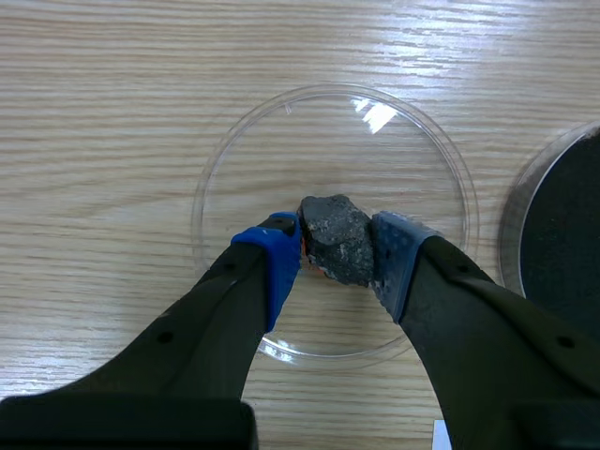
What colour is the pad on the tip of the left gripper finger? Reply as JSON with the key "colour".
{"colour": "blue"}

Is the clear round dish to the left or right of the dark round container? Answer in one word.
Left

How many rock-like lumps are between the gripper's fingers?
There is one rock-like lump between the gripper's fingers.

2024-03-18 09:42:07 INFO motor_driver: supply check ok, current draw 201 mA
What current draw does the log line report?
The log line reports a current draw of 201 mA.

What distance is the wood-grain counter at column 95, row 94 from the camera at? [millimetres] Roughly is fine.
Estimated at 124 mm.

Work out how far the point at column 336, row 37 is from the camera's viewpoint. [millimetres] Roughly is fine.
122 mm or so.

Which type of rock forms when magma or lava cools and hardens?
Igneous rock

